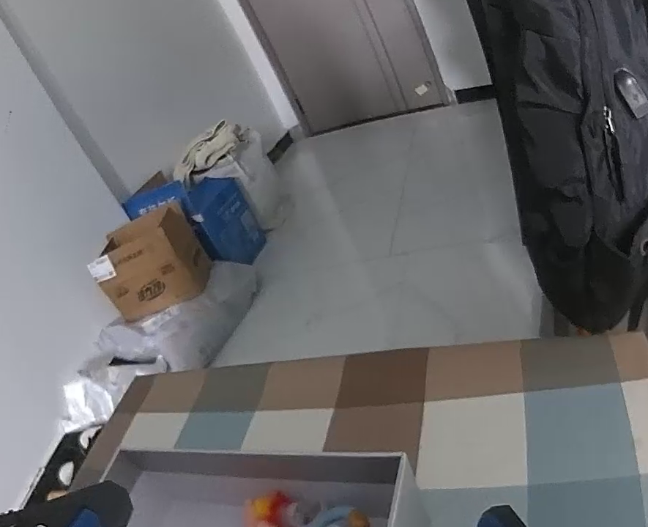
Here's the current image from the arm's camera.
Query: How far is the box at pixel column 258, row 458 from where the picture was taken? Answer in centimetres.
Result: 20.4 centimetres
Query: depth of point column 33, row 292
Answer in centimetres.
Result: 100.2 centimetres
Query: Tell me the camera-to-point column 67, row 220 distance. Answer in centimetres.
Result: 113.9 centimetres
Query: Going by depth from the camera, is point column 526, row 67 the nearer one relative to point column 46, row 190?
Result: yes
